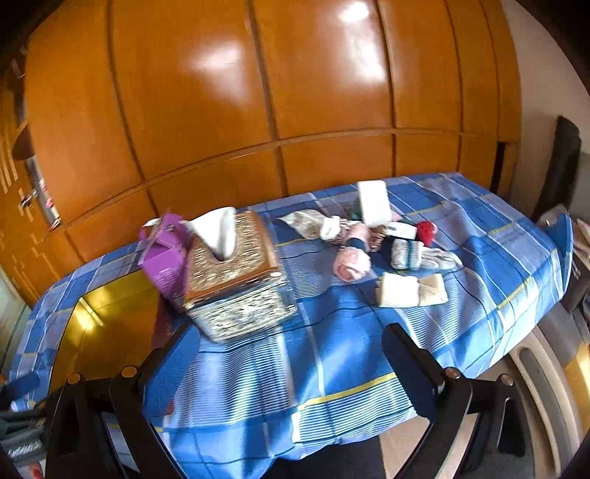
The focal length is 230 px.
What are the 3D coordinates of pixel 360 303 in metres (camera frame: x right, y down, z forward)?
(0.101, 0.066, 0.307)

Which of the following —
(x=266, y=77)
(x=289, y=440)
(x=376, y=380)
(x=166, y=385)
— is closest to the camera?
(x=166, y=385)

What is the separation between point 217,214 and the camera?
28.8 cm

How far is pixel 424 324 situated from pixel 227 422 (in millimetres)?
277

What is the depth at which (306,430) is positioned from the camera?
7.36 inches

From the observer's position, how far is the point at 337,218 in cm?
39.3

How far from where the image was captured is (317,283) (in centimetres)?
35.3

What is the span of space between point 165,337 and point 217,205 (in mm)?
440

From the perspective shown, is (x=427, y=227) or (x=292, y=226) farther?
(x=292, y=226)

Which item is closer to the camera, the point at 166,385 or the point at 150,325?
the point at 166,385

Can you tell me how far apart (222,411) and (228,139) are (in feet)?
1.917

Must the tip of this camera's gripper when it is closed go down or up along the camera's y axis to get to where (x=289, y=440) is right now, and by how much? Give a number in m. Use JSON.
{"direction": "down", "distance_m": 0.155}

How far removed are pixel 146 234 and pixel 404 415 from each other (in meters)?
0.445

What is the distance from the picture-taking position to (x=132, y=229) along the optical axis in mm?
586

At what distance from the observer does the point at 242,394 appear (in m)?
0.224

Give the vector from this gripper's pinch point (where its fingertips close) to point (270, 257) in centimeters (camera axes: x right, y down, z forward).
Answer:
(-2.3, -3.6, 12.4)

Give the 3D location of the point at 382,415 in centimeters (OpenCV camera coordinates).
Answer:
(10.2, 17.4, 18.8)

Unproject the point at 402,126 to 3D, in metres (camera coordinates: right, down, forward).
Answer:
(0.376, -0.433, 0.594)

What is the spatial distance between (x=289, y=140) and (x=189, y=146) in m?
0.271

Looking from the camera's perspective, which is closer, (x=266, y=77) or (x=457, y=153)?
(x=266, y=77)

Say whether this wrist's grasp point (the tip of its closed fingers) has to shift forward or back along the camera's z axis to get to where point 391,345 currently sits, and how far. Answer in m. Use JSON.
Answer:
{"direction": "back", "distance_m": 0.035}

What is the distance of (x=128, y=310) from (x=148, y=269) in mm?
177

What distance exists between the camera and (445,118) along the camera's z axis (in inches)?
23.15

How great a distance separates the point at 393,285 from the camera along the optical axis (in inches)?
11.20

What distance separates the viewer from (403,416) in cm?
18.5

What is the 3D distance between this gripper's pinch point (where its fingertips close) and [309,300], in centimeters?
20.0

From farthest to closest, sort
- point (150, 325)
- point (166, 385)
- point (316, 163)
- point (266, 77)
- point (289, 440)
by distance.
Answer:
point (316, 163), point (266, 77), point (150, 325), point (289, 440), point (166, 385)
